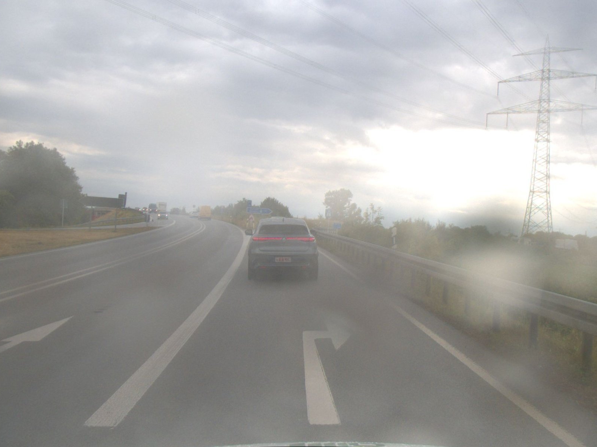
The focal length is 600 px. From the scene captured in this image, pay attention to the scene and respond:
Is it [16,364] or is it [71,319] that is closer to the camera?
[16,364]

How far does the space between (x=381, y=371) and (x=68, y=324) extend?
4.84 metres

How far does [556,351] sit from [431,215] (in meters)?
8.93

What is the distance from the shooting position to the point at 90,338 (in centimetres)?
762

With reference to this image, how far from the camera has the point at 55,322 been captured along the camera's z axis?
880cm

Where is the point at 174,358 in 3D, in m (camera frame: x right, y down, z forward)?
(-1.35, 1.39, 6.57)

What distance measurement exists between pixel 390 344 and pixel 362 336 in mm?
625

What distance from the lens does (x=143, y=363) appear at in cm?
641

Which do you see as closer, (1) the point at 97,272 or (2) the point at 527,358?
(2) the point at 527,358

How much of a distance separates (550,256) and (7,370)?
12.2 meters

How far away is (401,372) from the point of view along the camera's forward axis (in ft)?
19.9

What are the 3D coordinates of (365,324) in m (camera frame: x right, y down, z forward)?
(0.97, 1.40, 8.71)

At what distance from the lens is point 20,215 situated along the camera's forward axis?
69.0 metres

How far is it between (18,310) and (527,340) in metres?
7.71

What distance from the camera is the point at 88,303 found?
10.7m

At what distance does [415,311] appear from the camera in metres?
10.1

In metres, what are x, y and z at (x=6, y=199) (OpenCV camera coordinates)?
(-33.85, -2.67, 70.29)

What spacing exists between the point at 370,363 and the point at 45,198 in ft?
252

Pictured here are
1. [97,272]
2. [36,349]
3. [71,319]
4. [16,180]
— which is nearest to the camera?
[36,349]

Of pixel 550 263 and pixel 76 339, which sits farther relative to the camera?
pixel 550 263

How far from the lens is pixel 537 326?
358 inches

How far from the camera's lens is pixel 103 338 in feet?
25.6

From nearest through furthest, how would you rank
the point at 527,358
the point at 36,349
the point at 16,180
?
the point at 527,358, the point at 36,349, the point at 16,180
